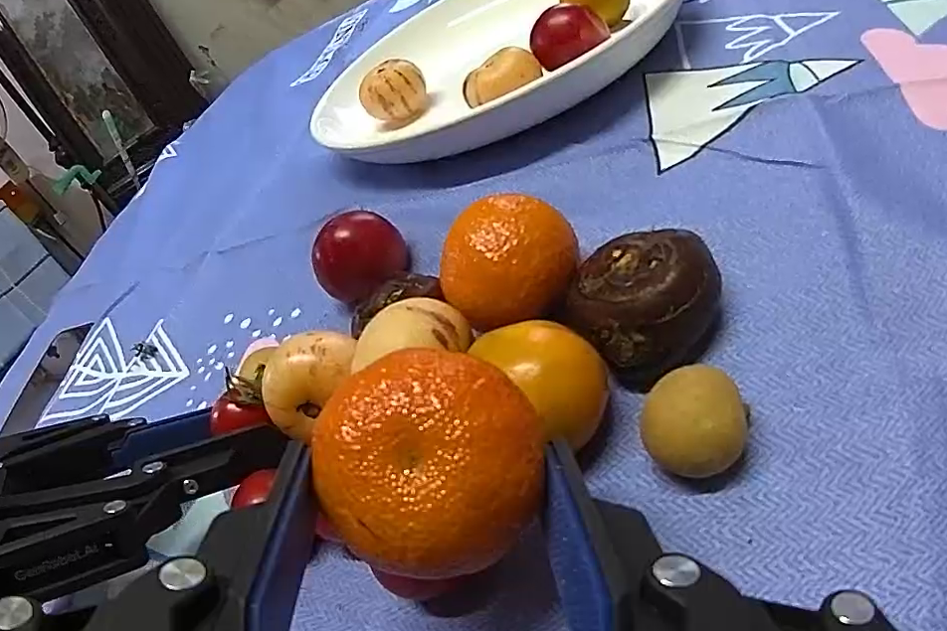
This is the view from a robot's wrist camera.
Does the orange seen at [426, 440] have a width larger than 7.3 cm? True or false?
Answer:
false
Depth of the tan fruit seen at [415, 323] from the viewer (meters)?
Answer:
about 0.171 m
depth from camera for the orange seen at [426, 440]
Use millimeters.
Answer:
about 102 mm
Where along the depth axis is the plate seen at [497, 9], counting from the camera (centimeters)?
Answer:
about 42.9 cm
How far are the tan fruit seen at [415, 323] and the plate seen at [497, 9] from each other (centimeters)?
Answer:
about 35.0 cm
